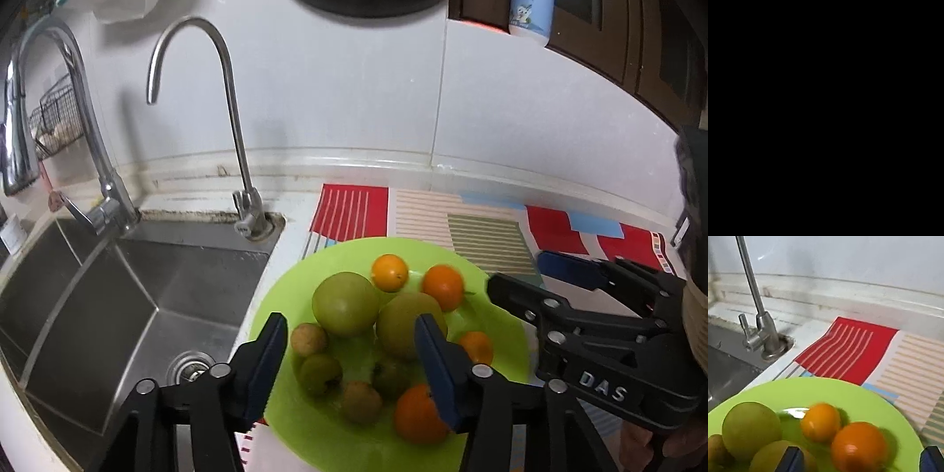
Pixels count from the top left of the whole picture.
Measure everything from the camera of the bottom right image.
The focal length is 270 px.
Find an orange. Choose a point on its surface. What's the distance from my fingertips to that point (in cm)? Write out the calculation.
Where the fingertips would meet: pixel (864, 453), depth ≈ 12.9 cm
Orange: pixel (858, 450), depth ≈ 17.3 cm
Ahead = object depth − fingertip depth = 17.3 − 12.9 = 4.4 cm
Right of the fingertips ≈ -0.4 cm
Down from the fingertips ≈ 1.0 cm
Distance = √(ahead² + right² + down²) = √(4.4² + (-0.4)² + 1.0²) = 4.5 cm
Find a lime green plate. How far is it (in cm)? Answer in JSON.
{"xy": [892, 419], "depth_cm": 21.6}
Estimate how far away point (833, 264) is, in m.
0.341
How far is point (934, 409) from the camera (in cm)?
24.4
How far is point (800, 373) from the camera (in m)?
0.291
